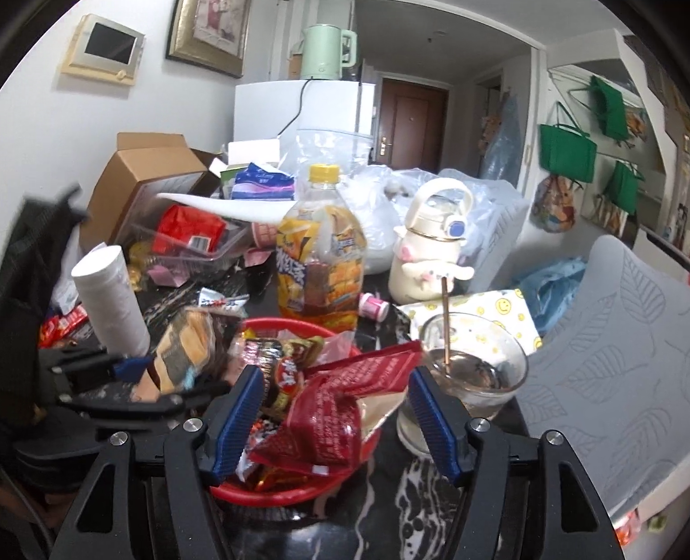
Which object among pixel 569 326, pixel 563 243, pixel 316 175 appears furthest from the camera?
pixel 563 243

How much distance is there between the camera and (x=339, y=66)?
78.1 cm

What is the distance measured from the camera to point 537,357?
1.414ft

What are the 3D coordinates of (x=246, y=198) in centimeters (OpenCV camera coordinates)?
(-20.5, -17.5, 53.2)

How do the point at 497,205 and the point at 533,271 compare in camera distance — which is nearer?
the point at 497,205

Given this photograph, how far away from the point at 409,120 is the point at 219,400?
3.96 m

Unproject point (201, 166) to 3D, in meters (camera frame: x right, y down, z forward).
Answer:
(-0.320, -0.263, 0.519)

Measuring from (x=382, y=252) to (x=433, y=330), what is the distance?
9.12 inches

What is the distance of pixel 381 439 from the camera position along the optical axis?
21.8cm

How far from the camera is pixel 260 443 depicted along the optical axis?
14.3cm

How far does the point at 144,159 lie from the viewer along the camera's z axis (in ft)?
1.18

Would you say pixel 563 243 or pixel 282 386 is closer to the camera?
pixel 282 386

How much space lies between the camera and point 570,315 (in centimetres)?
39.0

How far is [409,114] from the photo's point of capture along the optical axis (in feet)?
10.44

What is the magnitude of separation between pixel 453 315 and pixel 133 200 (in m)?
0.50

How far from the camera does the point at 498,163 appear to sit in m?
1.67

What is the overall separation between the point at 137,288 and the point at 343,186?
393mm

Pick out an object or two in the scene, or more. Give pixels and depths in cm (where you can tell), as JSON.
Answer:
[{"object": "spoon", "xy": [446, 327], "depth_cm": 20.6}, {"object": "cardboard box", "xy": [138, 185], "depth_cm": 33.4}, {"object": "cream flask", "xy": [431, 252], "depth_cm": 34.6}, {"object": "clear tray", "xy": [187, 252]}, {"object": "paper roll", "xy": [111, 301], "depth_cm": 20.7}, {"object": "dark red packet", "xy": [338, 394], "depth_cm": 13.8}]
